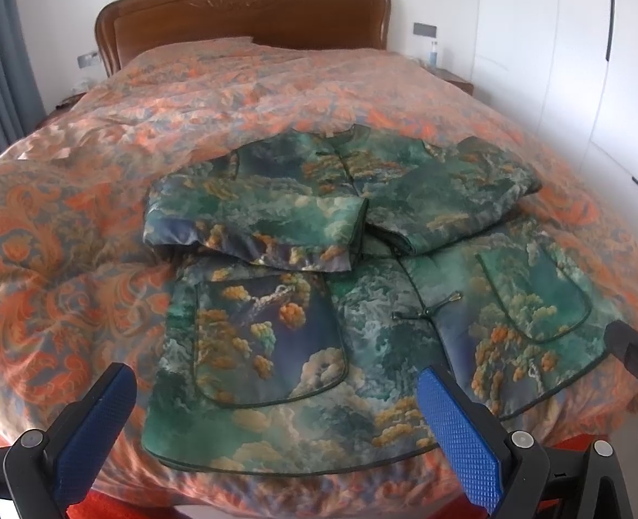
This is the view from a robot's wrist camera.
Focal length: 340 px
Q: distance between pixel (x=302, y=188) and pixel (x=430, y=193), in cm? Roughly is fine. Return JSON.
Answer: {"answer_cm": 20}
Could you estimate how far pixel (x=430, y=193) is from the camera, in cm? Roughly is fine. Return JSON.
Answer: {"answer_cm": 50}
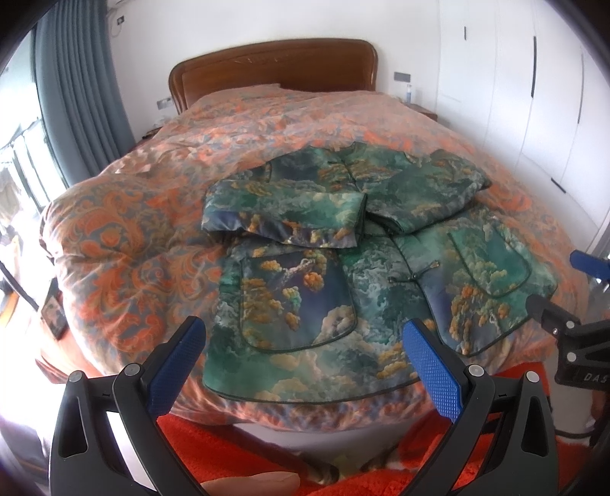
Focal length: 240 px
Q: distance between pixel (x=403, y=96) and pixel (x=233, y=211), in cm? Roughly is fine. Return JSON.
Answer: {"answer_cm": 245}
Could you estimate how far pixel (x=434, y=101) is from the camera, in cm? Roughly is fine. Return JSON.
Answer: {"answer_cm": 189}
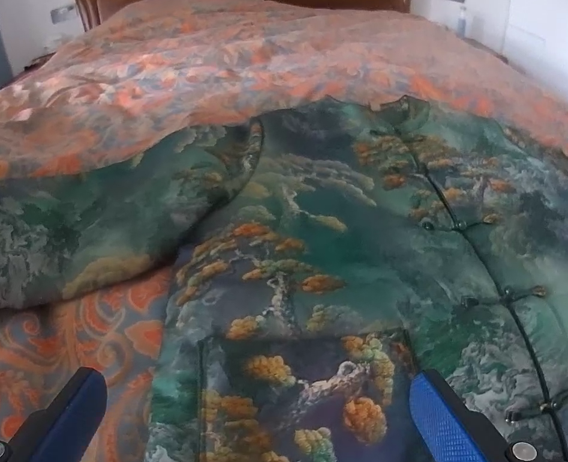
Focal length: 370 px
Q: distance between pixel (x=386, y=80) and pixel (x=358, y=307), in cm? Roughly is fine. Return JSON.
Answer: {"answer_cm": 59}
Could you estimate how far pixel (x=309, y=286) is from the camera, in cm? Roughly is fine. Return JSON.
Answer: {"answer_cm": 26}
